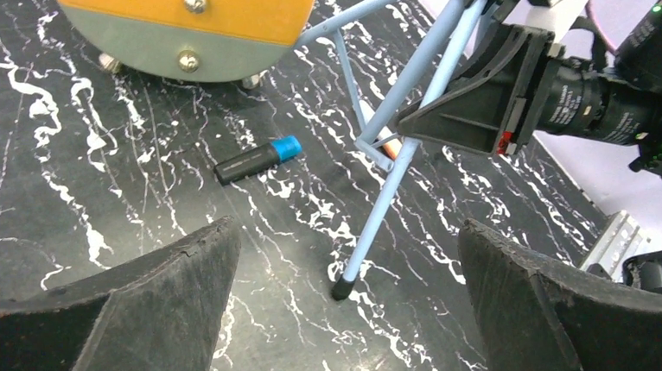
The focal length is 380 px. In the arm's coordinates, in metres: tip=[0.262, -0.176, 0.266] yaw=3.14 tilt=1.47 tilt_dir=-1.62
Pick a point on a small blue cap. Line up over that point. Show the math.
Small blue cap: at (288, 146)
Where the gripper would land: (234, 336)
Error right in the image ≈ 0.025 m
Error up in the image ≈ 0.215 m
Image right, in the arm's axes = (cos(yaw), sin(yaw)) = (cos(3.14), sin(3.14)) = (-1.000, 0.002)
Image up, in the arm's axes = (-sin(yaw), cos(yaw)) = (-0.002, -1.000)
Move = error right × image right + error up × image up = 0.025 × (-1.000, 0.002) + 0.215 × (-0.002, -1.000) = (-0.025, -0.215) m
Target = tip + move = (0.262, -0.176) + (-0.025, -0.215) = (0.237, -0.391) m
Distance to move = √((-0.025)² + (-0.215)²) = 0.216 m
Lined up before moving (within 0.02 m)? 0.216 ≥ 0.02, so no
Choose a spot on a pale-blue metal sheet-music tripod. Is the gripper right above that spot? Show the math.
Pale-blue metal sheet-music tripod: at (455, 24)
Where the gripper would land: (234, 336)
Error right in the image ≈ 0.101 m
Error up in the image ≈ 0.209 m
Image right, in the arm's axes = (cos(yaw), sin(yaw)) = (cos(3.14), sin(3.14)) = (-1.000, 0.002)
Image up, in the arm's axes = (-sin(yaw), cos(yaw)) = (-0.002, -1.000)
Move = error right × image right + error up × image up = 0.101 × (-1.000, 0.002) + 0.209 × (-0.002, -1.000) = (-0.101, -0.209) m
Target = tip + move = (0.262, -0.176) + (-0.101, -0.209) = (0.161, -0.385) m
Distance to move = √((-0.101)² + (-0.209)²) = 0.232 m
Lined up (within 0.02 m)? 0.232 ≥ 0.02, so no
